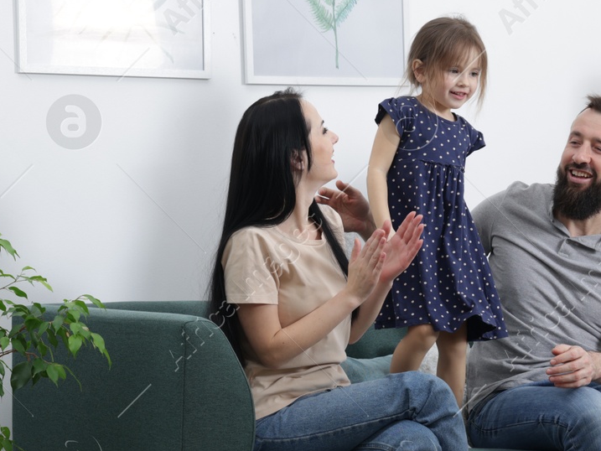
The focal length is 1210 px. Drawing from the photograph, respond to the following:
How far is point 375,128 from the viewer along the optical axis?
3330 mm

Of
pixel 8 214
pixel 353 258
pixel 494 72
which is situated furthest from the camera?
pixel 494 72

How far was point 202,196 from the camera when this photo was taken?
10.0ft

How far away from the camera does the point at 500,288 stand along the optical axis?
2815 millimetres

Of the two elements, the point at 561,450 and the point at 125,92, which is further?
the point at 125,92

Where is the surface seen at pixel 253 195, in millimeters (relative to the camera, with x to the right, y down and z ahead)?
(-97, -61, 2482)

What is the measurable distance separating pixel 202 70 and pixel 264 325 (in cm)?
95

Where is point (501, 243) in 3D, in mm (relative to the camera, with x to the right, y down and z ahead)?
(470, 43, 2850)

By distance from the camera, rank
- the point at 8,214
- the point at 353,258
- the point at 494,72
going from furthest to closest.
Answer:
the point at 494,72, the point at 8,214, the point at 353,258

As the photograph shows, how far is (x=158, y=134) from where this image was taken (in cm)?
300

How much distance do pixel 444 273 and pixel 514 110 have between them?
3.17 ft

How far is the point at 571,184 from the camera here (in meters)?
2.85

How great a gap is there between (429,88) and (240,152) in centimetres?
60

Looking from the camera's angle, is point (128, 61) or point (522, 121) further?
point (522, 121)

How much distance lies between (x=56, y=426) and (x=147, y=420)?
354 millimetres

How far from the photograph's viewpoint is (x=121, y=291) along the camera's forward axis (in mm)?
2935

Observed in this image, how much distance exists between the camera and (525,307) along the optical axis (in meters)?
2.76

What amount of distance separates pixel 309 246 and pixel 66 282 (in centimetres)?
70

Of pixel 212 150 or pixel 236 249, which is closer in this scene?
pixel 236 249

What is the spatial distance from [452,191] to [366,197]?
369mm

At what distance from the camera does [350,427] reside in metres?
2.29

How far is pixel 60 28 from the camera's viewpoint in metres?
2.88

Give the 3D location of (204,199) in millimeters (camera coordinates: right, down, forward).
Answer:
(-243, -67, 3057)
